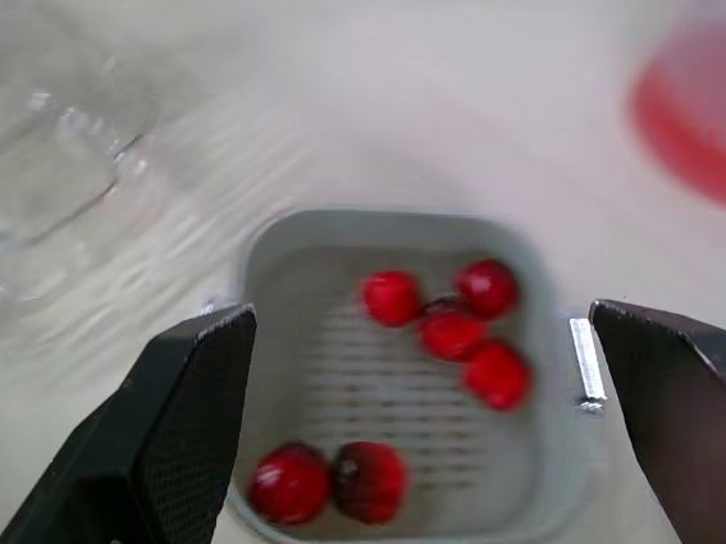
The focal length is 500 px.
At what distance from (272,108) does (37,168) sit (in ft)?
0.509

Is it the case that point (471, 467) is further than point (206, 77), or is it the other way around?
point (206, 77)

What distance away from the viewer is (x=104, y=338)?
0.895ft

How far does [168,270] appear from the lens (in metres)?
0.295

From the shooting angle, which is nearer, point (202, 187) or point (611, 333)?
point (611, 333)

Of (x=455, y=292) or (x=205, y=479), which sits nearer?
(x=205, y=479)

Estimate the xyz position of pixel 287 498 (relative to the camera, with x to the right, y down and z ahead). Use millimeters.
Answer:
(-30, 90, 198)

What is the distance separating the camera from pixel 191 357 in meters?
0.070

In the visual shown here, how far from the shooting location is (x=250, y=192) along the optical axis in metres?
0.327

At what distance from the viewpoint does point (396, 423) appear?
23.9 centimetres

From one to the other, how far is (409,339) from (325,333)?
43 mm

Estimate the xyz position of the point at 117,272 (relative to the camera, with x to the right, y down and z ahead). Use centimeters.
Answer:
(-14.1, 0.0, 29.2)

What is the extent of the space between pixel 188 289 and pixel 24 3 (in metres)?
0.287

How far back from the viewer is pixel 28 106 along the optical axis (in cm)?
34.4

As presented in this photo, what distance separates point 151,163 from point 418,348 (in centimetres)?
21.1

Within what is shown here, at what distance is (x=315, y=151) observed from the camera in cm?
35.1

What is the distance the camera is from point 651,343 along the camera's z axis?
3.06 inches

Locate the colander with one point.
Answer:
(393, 233)
